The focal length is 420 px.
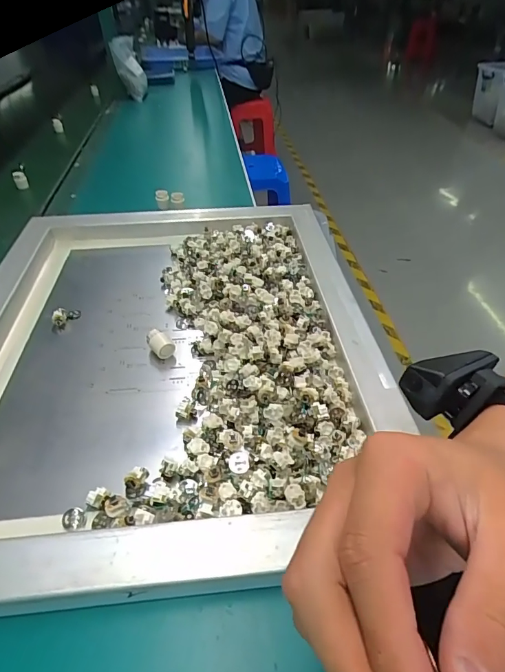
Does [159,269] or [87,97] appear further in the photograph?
[87,97]

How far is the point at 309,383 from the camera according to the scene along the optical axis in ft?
1.25

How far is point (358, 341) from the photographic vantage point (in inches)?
16.12

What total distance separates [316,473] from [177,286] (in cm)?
29.0

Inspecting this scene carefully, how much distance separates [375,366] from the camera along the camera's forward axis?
385 millimetres

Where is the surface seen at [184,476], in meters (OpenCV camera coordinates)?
(-0.051, 0.106, 0.319)

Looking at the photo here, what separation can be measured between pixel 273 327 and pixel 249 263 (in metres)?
0.12

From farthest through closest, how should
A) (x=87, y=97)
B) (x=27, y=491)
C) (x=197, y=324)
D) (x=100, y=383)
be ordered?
(x=87, y=97) → (x=197, y=324) → (x=100, y=383) → (x=27, y=491)

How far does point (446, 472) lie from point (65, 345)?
0.40 meters

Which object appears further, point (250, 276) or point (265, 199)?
point (265, 199)

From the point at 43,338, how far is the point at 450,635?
44.6cm

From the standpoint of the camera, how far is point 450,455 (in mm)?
162

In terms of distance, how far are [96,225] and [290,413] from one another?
0.43 meters

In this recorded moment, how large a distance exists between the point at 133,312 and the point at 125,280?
0.214 feet

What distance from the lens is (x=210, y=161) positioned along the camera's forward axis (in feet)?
3.37

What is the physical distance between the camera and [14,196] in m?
0.79

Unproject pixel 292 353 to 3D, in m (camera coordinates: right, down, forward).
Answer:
(0.039, 0.017, 0.411)

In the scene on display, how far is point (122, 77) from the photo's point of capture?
4.343ft

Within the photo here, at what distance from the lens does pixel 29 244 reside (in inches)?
24.46

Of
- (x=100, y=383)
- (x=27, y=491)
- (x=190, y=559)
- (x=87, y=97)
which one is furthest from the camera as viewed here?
(x=87, y=97)

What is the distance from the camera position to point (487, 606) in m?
0.12

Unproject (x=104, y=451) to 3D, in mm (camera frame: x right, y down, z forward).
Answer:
(-124, 97, 353)

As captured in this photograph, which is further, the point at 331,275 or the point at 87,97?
the point at 87,97
